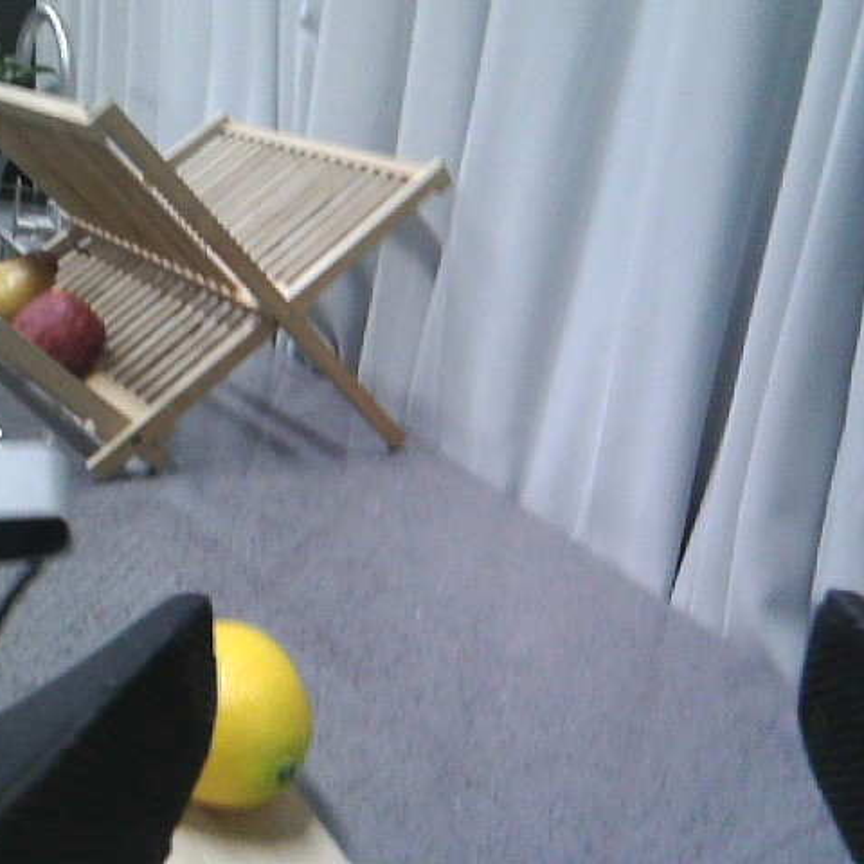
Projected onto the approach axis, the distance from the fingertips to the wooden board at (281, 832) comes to 177 millimeters.
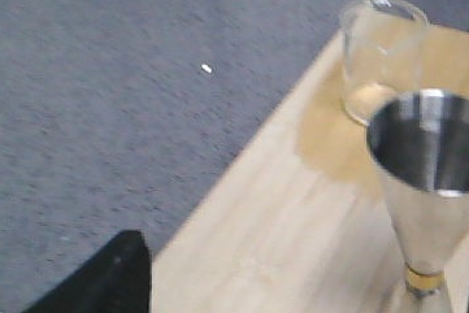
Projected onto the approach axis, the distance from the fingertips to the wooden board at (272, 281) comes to 152 millimeters.
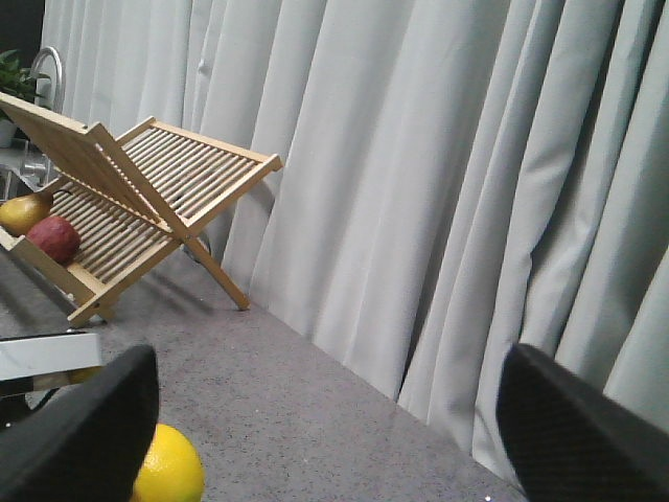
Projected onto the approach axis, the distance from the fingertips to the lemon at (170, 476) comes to 179 millimeters.
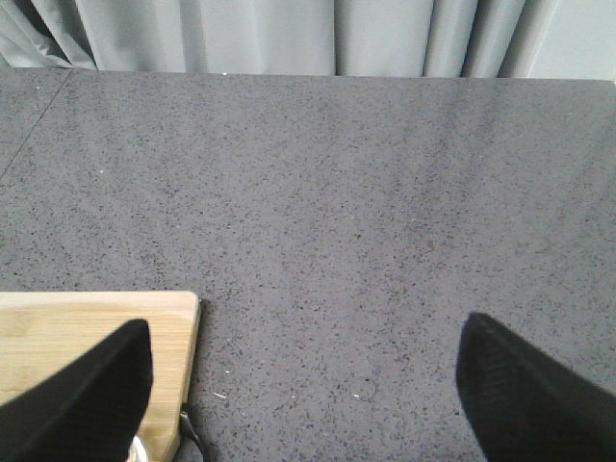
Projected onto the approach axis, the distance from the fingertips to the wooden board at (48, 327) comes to 181 millimeters.
